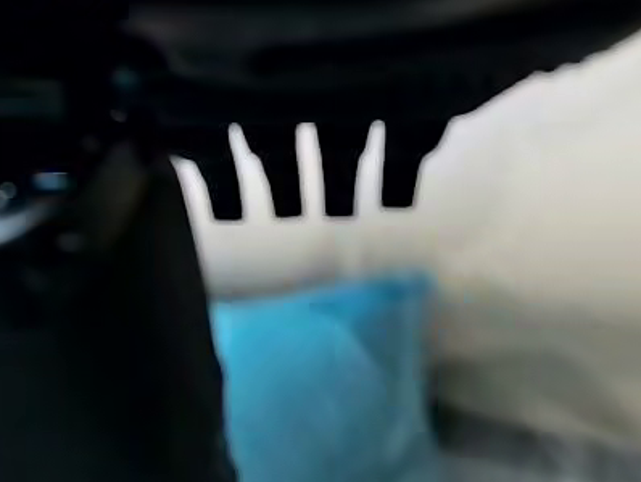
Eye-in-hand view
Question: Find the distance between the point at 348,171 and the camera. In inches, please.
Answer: 6.0

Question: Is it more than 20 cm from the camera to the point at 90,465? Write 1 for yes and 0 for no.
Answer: 0

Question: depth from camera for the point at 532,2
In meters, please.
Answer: 0.056

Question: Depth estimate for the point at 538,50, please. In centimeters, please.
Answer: 6.6

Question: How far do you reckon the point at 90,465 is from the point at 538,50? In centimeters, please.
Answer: 9.4

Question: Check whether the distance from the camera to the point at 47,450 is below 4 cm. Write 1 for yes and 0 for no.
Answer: 0

